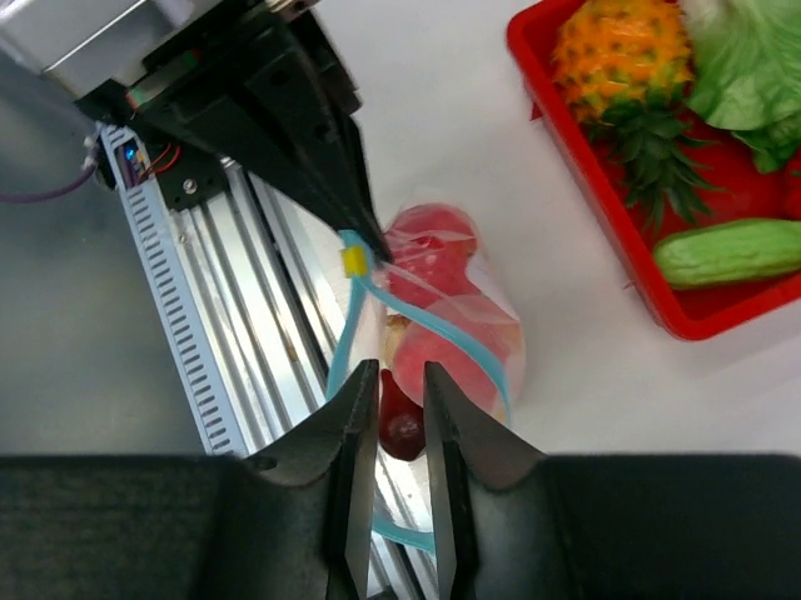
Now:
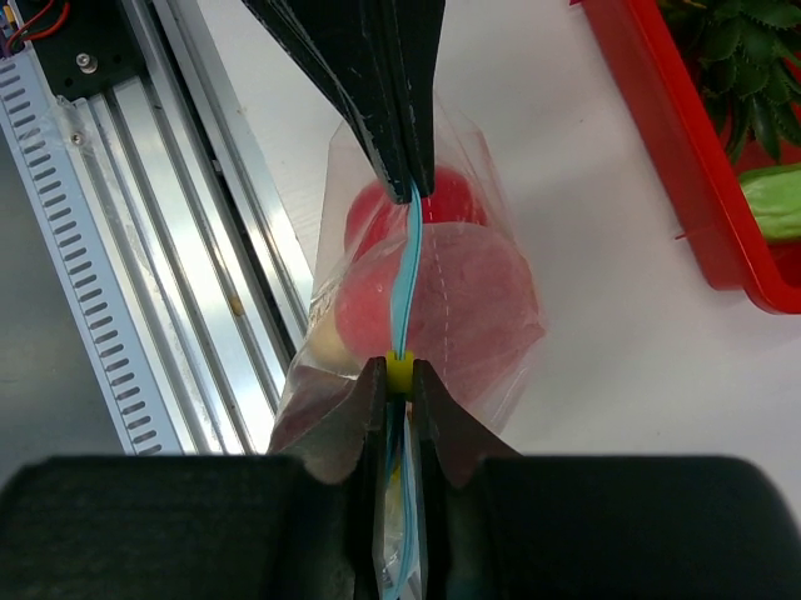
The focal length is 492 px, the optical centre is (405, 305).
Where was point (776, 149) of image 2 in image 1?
[691, 218]
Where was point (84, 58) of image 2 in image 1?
[188, 183]
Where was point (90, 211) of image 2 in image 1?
[189, 289]
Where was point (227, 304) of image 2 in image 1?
[285, 353]
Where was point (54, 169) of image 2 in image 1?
[165, 260]
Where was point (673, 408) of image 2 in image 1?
[635, 424]
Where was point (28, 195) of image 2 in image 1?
[147, 279]
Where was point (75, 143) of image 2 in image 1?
[181, 241]
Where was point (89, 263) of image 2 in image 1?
[188, 326]
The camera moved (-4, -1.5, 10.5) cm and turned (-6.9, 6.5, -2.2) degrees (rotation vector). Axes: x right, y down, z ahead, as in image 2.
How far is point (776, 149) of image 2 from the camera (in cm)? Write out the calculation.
Match in image 1: (691, 218)
Lens distortion: small
With the camera's turn undone = (691, 218) rotated by (6.9, -6.5, 2.2) degrees = (631, 172)
Parallax in x = 631 - 776 = -145 px
Pixels from centre = 631 - 405 = 226 px
Depth = (focal length · move right - pixels from centre · move ahead) / parallax = (492 · (-4) - 226 · 10.5) / (-145) = (-1968 - 2373) / (-145) = -4341 / (-145) = 29.9 cm
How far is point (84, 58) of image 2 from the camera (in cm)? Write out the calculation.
Match in image 1: (188, 183)
Lens distortion: small
With the camera's turn undone = (188, 183) rotated by (6.9, -6.5, 2.2) degrees = (113, 98)
Parallax in y = 98 - 58 = 40 px
Pixels from centre = 98 - 305 = -207 px
Depth = (focal length · move down - pixels from centre · move ahead) / parallax = (492 · (-1.5) - (-207) · 10.5) / 40 = (-738 - (-2173.5)) / 40 = 1435.5 / 40 = 35.9 cm
